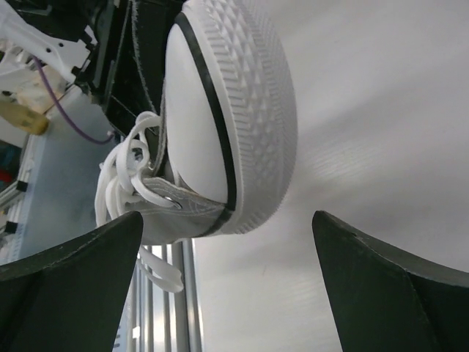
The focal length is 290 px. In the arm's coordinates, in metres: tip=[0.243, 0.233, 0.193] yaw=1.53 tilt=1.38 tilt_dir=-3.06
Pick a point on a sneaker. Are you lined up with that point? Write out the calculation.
Sneaker: pixel (227, 36)
Spot straight below the gripper: (227, 217)
Gap right in the picture ~ 0.040 m
Gap up in the picture ~ 0.038 m
Picture right, in the arm's axes = (cos(yaw), sin(yaw)) = (cos(1.53), sin(1.53)) = (0.041, 0.999)
Picture up, in the arm's axes = (-sin(yaw), cos(yaw)) = (-0.999, 0.041)
Move = gap right * picture right + gap up * picture up = 0.040 * (0.041, 0.999) + 0.038 * (-0.999, 0.041) = (-0.036, 0.042) m
Target = tip + move = (0.243, 0.233) + (-0.036, 0.042) = (0.207, 0.275) m
Length of the move = sqrt((-0.036)**2 + 0.042**2) = 0.055 m
Lined up (within 0.02 m)? 0.055 >= 0.02, so no
